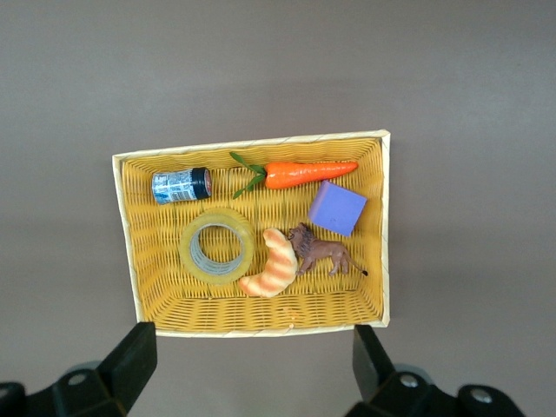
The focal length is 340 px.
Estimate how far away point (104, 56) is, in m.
0.508
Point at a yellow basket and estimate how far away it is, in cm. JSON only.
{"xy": [186, 307], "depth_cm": 55.2}
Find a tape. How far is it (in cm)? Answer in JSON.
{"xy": [209, 271], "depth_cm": 51.8}
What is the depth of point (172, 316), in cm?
53.4
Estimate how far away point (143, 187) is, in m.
0.515
